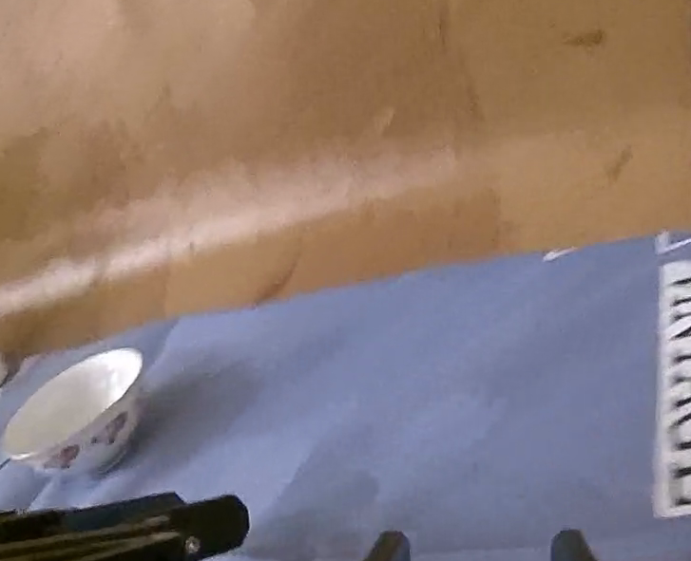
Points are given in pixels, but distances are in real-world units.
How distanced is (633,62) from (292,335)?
251 mm

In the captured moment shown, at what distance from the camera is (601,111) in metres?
0.395

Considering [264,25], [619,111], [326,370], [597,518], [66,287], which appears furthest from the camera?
[66,287]

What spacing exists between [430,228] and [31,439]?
0.890 feet

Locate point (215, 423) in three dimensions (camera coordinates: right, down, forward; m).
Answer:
(-0.066, 0.069, 0.343)

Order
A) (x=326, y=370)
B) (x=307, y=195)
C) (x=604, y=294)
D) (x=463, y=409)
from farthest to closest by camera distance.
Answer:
(x=307, y=195) > (x=326, y=370) > (x=604, y=294) > (x=463, y=409)

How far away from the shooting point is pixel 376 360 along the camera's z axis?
0.335 metres

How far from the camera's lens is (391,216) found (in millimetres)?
463

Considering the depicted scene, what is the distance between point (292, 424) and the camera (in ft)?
1.031

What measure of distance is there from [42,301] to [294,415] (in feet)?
1.315

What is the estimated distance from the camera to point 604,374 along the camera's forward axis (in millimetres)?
260

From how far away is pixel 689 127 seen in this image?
1.223 ft

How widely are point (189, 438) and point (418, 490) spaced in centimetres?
14.3

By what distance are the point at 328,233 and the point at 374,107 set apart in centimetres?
9.1

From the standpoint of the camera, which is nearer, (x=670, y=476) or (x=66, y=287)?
(x=670, y=476)

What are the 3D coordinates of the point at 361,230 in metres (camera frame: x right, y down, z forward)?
(0.010, -0.034, 0.472)

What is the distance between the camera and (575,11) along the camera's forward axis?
14.78 inches

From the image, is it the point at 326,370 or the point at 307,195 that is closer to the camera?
the point at 326,370

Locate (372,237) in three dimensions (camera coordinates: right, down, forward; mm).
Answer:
(17, -28, 467)

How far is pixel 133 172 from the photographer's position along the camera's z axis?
0.540 m

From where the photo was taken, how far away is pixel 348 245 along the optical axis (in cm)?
47.4

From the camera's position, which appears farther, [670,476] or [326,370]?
[326,370]

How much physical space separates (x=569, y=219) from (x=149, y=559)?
32.8cm
